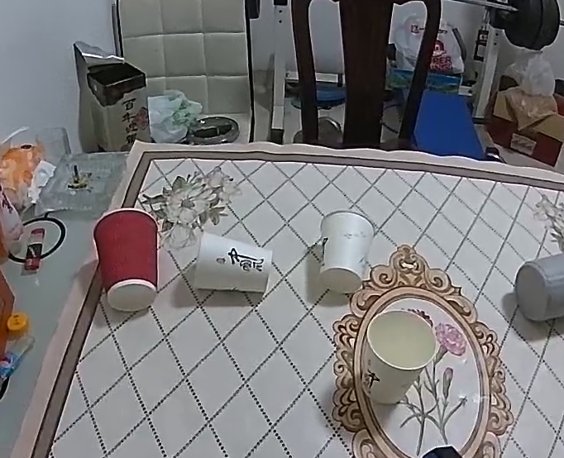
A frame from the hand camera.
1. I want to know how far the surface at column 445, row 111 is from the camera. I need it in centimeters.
200.0 cm.
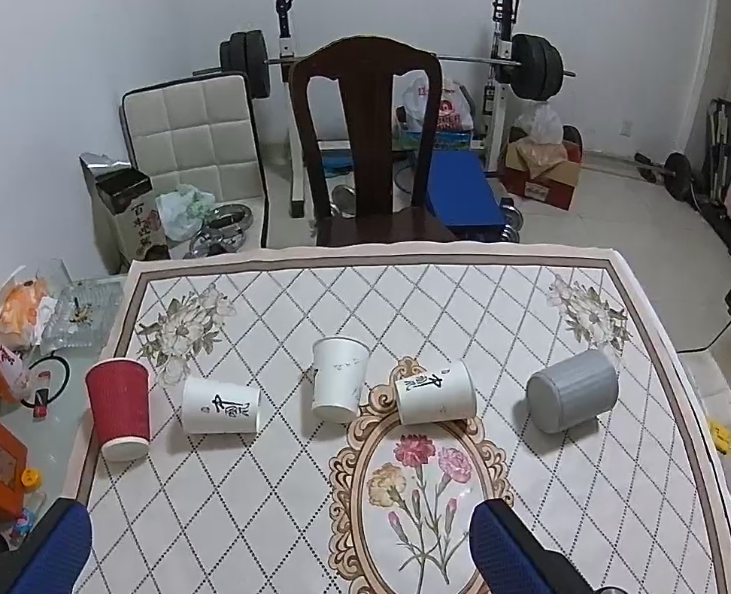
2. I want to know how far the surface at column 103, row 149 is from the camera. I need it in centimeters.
109.0 cm.
